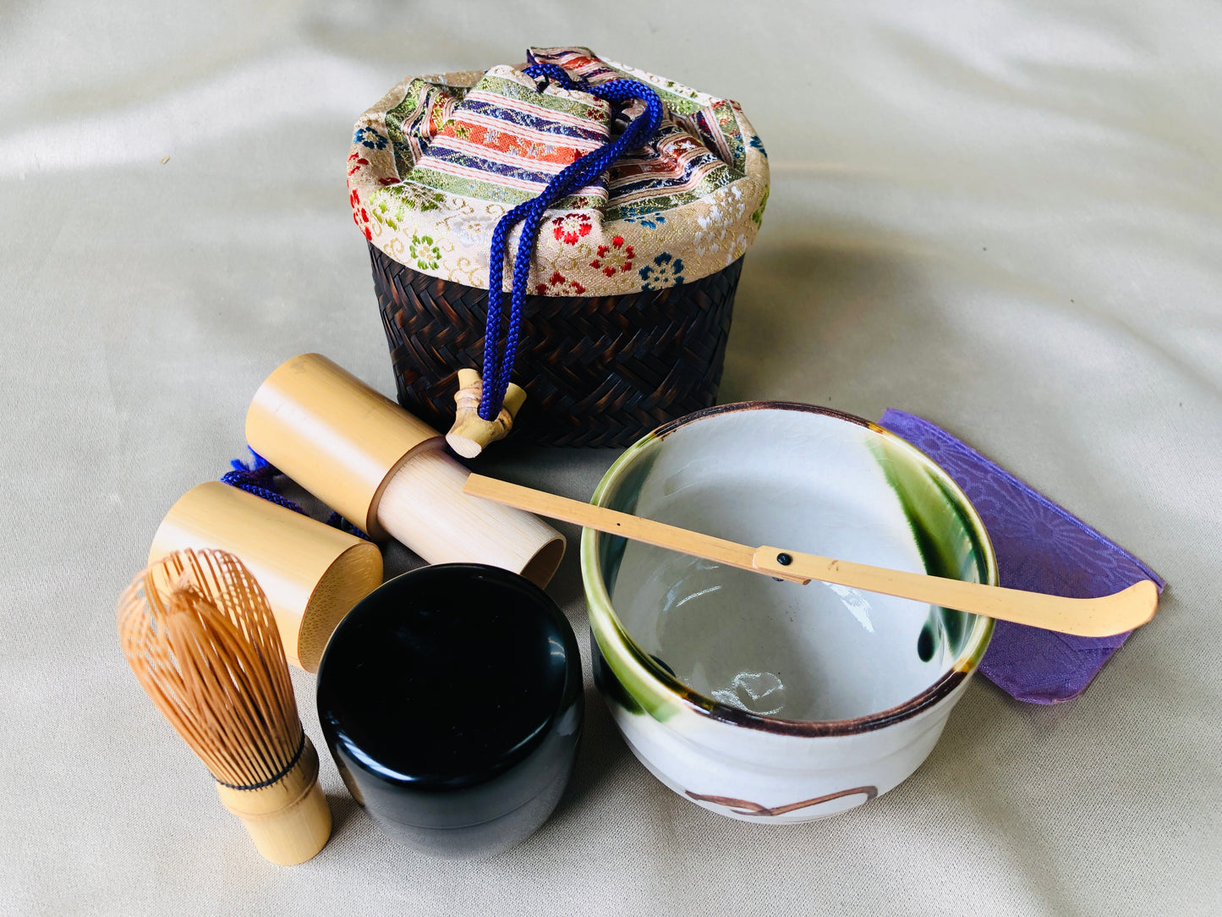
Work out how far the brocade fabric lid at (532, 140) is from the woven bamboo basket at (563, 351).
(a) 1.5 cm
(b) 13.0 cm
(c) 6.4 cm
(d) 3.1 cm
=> c
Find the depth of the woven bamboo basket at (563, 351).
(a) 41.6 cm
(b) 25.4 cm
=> a
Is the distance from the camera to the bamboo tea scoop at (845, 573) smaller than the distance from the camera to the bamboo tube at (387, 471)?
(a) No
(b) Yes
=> b
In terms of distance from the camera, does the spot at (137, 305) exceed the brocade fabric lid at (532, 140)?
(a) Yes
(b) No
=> a
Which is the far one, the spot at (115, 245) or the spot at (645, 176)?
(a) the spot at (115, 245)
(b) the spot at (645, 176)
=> a
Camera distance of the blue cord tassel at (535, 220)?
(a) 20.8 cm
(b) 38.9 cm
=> b
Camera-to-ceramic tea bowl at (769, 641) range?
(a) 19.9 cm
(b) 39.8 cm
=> b
